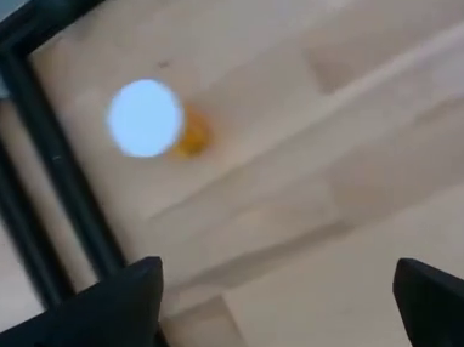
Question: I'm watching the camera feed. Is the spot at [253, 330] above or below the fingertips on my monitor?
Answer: below

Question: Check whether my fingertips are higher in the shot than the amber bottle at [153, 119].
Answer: no

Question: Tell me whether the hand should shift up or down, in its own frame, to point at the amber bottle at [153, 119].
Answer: up

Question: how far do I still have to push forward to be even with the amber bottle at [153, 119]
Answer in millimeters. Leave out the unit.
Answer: 137

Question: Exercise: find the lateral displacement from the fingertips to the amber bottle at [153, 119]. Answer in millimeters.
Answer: 62 to the left

